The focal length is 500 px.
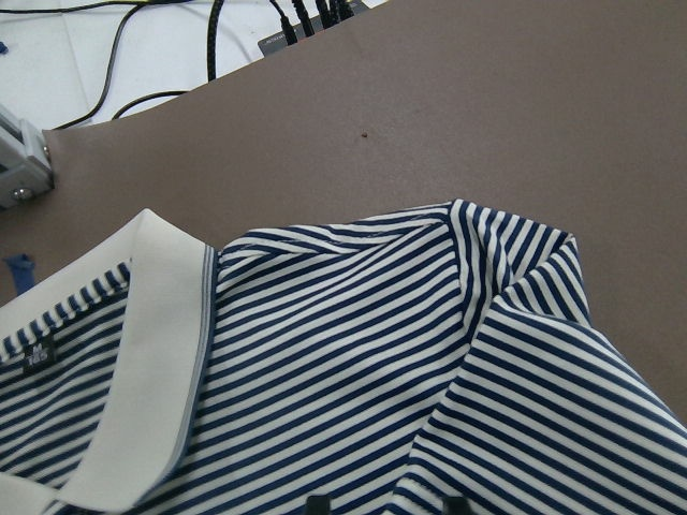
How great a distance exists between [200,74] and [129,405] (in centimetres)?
31.4

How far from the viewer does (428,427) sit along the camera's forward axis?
7.54 inches

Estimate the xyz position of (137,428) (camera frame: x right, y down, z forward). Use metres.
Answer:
(-0.085, 0.071, 0.203)

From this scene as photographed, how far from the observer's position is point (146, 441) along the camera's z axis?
200 millimetres

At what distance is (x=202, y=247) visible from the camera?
0.230 m

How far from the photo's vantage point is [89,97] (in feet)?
1.441

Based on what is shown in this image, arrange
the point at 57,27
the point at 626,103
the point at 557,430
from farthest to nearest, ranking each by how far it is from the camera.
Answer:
the point at 57,27
the point at 626,103
the point at 557,430

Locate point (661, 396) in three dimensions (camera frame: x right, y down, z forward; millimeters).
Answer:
(123, 55, 193)

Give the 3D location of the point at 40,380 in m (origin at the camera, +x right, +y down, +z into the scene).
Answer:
(-0.139, 0.057, 0.225)

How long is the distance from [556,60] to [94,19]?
0.433 m

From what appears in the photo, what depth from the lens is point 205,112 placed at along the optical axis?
27.6 centimetres

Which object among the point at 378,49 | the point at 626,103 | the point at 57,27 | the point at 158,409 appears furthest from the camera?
the point at 57,27

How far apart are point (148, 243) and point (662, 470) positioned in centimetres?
22.2

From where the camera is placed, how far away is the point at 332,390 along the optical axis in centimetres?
20.5

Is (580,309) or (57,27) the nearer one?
(580,309)

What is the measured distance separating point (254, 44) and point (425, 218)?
0.295 metres

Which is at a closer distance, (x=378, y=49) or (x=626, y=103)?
(x=626, y=103)

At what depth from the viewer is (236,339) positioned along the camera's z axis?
0.217m

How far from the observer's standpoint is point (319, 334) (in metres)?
0.213

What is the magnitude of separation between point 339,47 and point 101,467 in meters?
0.239

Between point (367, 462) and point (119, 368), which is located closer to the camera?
point (367, 462)

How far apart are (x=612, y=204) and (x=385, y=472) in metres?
0.154

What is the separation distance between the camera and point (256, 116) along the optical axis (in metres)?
0.271
